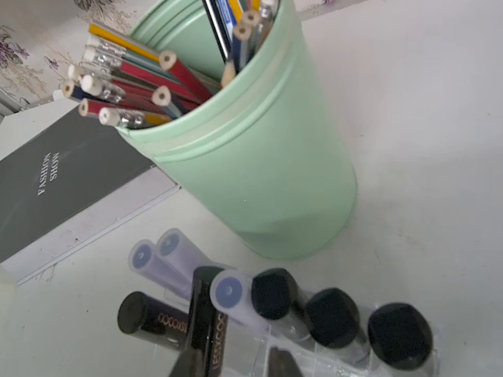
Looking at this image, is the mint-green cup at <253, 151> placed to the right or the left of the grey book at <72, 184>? Right
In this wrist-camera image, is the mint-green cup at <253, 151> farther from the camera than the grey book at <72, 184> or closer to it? Closer
